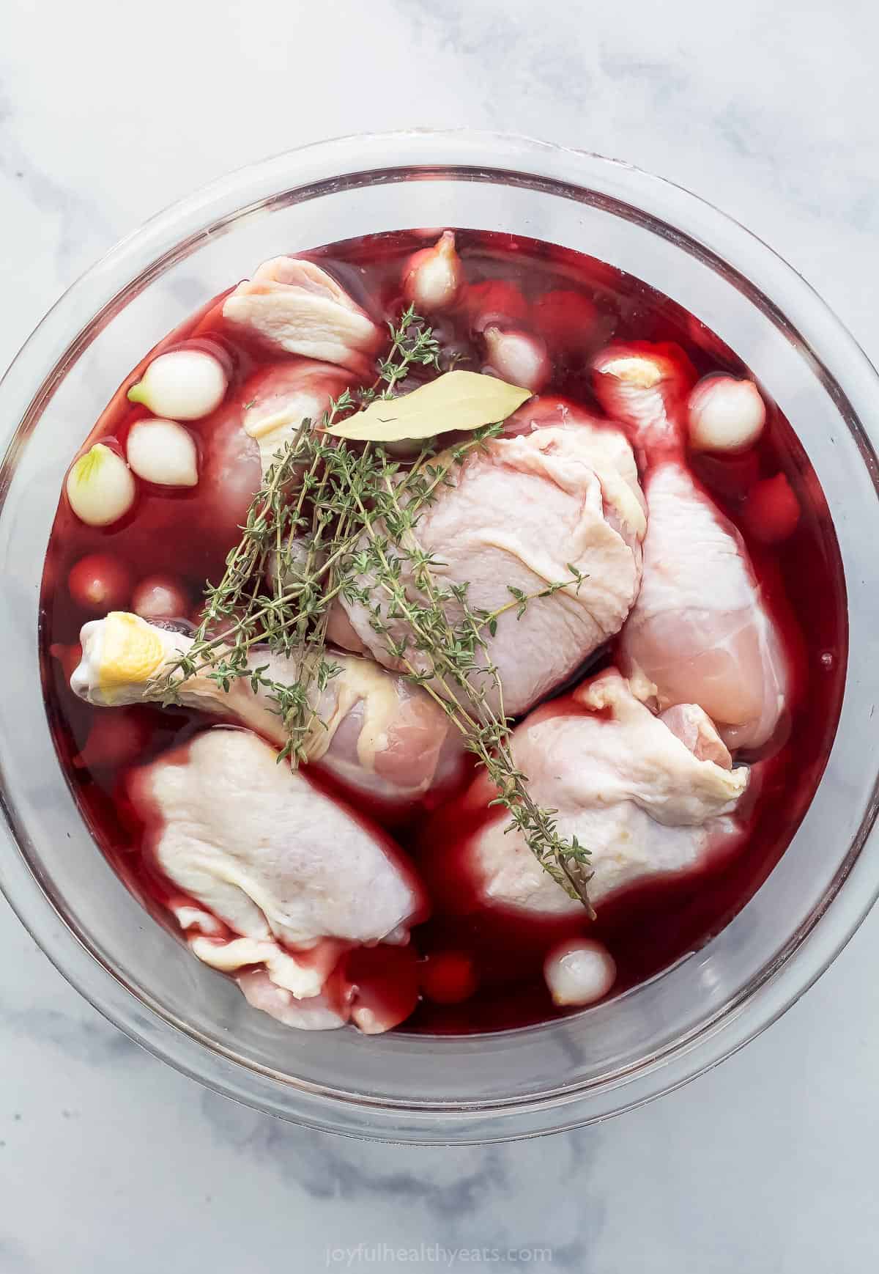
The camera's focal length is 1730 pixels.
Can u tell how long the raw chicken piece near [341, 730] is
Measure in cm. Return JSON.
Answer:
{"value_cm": 12.1}
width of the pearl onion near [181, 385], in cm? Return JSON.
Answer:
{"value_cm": 2.3}
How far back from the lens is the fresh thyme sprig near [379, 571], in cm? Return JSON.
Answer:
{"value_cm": 51.6}
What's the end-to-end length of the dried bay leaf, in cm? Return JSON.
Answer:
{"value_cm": 6.2}
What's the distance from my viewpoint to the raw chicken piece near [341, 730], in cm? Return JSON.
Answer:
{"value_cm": 53.9}
